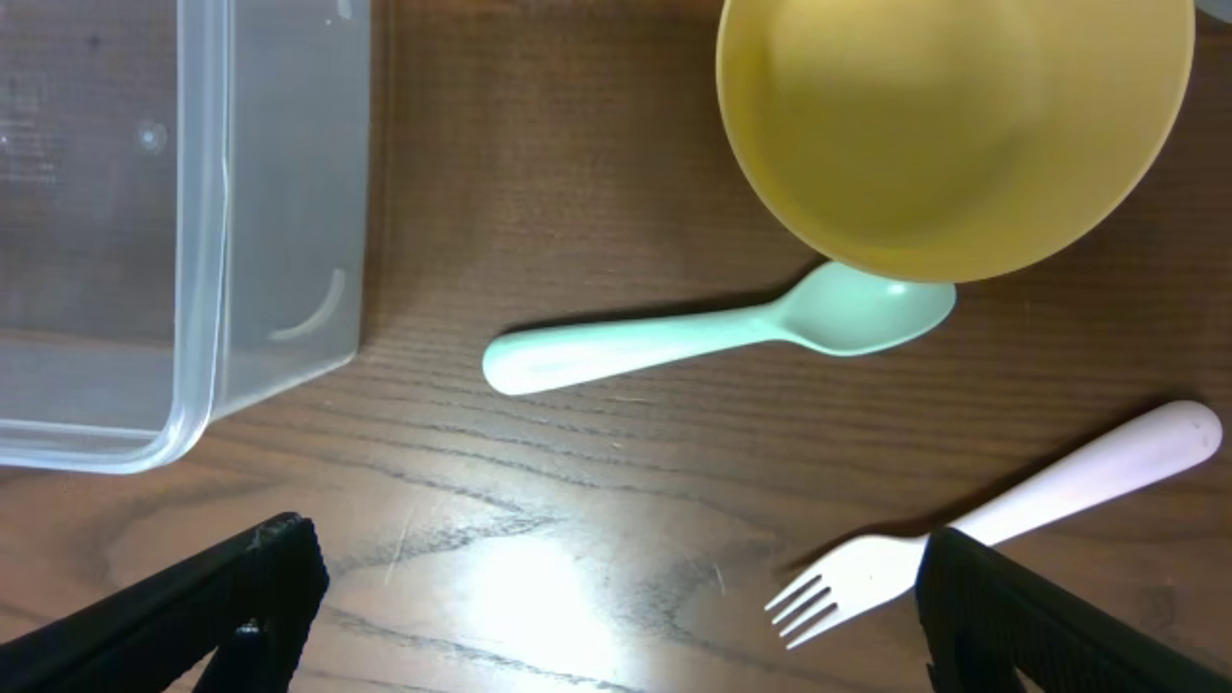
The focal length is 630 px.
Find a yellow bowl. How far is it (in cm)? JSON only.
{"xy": [948, 126], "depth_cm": 20.5}
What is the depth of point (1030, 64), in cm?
19.6
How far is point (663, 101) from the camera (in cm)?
21.5
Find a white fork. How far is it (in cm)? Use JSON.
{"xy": [1165, 441], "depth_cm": 20.4}
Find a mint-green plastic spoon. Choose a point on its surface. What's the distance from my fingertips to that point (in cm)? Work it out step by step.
Where the fingertips would meet: at (609, 573), depth ≈ 9.5 cm
Mint-green plastic spoon: at (849, 314), depth ≈ 20.8 cm
Forward = object depth - fingertip depth = 20.8 - 9.5 = 11.3 cm
Right of the fingertips ≈ 8.0 cm
Down from the fingertips ≈ -4.5 cm
Total distance = √(forward² + right² + down²) = √(11.3² + 8.0² + (-4.5)²) = 14.6 cm
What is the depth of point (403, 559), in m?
0.24
